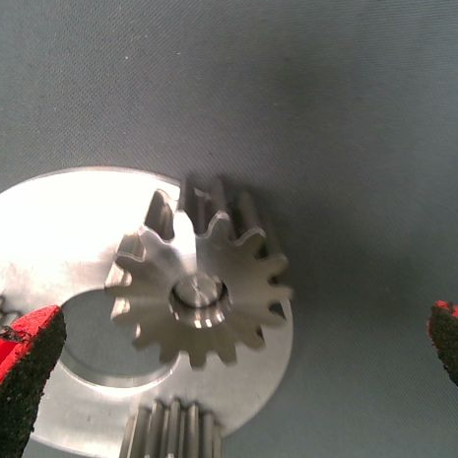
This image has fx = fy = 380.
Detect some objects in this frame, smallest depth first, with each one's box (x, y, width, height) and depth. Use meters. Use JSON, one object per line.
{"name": "metal spur gear", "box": [106, 180, 186, 188], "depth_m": 0.104}
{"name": "metal spur gear", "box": [119, 398, 103, 60], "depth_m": 0.149}

